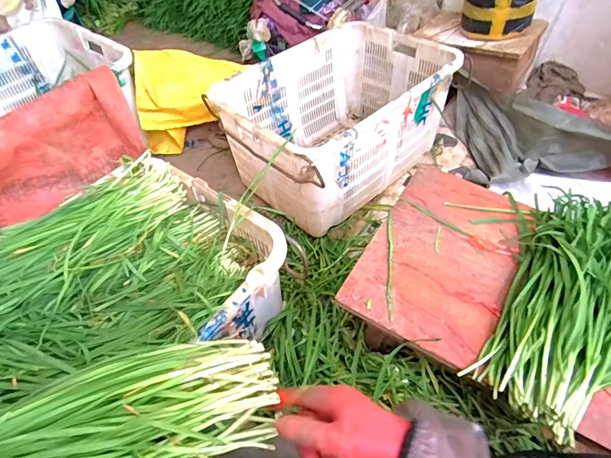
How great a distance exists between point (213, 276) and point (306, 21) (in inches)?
53.97

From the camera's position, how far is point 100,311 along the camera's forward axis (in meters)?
0.661

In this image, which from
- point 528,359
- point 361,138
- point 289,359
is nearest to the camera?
point 528,359

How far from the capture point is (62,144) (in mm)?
1113

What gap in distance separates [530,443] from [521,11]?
140.1cm

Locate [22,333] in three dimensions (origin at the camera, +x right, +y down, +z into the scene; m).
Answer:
(-0.442, 0.163, 0.612)

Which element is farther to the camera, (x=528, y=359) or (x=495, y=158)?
(x=495, y=158)

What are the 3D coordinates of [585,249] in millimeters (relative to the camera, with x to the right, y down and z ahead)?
(453, 33, 635)

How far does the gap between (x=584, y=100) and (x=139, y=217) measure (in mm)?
1866

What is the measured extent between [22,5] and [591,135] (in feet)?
6.482

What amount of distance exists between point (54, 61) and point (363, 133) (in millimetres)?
1231

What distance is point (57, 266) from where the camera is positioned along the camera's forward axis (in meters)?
0.686

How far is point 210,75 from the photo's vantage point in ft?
4.703

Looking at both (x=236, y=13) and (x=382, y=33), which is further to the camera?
(x=236, y=13)

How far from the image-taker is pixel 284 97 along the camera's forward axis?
4.549ft

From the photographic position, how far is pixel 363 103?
5.391ft

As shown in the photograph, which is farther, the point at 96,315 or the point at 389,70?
the point at 389,70

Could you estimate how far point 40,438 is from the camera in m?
0.313

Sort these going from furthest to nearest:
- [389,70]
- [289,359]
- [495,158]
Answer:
[389,70]
[495,158]
[289,359]

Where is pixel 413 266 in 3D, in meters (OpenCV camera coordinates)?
(0.187, 0.064, 0.676)

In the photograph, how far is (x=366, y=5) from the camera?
5.837ft

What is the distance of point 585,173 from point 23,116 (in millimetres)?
1792

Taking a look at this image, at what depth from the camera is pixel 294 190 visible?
1071 millimetres
